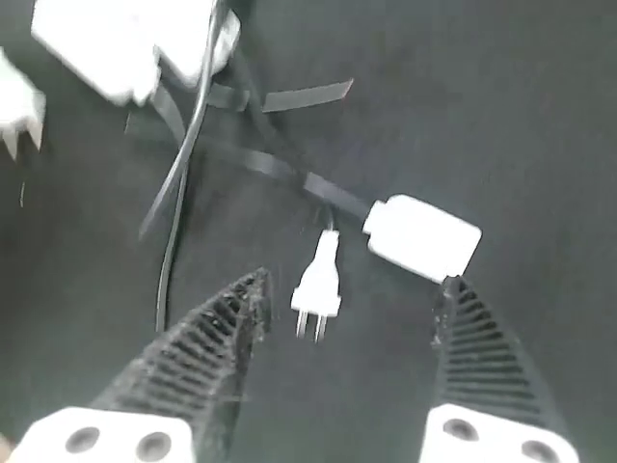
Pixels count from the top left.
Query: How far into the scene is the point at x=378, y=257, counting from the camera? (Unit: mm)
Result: 240 millimetres.
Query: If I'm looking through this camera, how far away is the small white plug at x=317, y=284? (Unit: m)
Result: 0.235 metres.
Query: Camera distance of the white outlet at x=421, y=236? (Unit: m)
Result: 0.232 metres.
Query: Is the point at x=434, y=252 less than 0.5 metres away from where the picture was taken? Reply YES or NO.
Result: YES.
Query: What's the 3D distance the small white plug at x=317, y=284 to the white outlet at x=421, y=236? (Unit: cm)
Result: 6.1 centimetres.
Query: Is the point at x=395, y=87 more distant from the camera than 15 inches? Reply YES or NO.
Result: NO.
